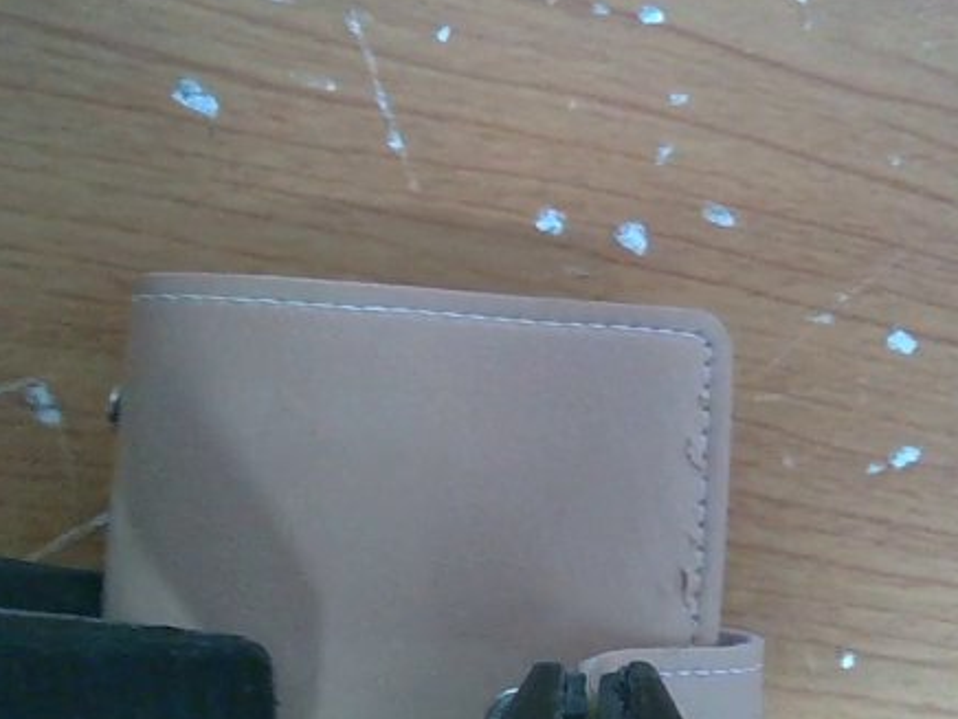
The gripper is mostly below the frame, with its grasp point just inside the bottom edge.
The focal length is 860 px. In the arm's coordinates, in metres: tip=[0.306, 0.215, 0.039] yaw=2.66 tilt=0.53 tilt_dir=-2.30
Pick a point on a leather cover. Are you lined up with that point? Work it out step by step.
Leather cover: pixel (429, 493)
Where the gripper would land: (571, 636)
Error right in the picture ≈ -0.019 m
Error up in the picture ≈ 0.023 m
Picture right, in the arm's axes = (cos(yaw), sin(yaw)) = (cos(2.66), sin(2.66)) = (-0.886, 0.463)
Picture up, in the arm's axes = (-sin(yaw), cos(yaw)) = (-0.463, -0.886)
Move = error right × picture right + error up × picture up = -0.019 × (-0.886, 0.463) + 0.023 × (-0.463, -0.886) = (0.006, -0.029) m
New position = tip + move = (0.306, 0.215) + (0.006, -0.029) = (0.312, 0.186) m
Distance to move = √(0.006² + (-0.029)²) = 0.030 m
Lined up (within 0.02 m)? 0.030 ≥ 0.02, so no
